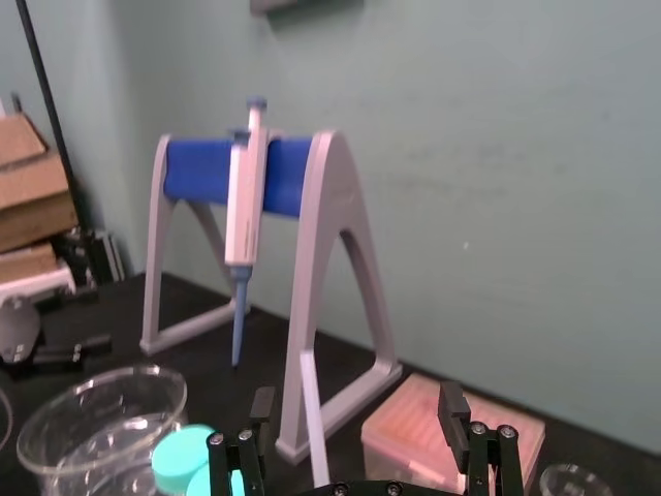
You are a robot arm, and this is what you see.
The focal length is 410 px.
| the surface at (518, 175) depth | 60.1 cm |
| camera-nearest of the surface at (122, 437) and the surface at (485, 192) | the surface at (122, 437) |
| the surface at (105, 432) depth | 28.8 cm |
| the surface at (247, 89) depth | 90.5 cm |
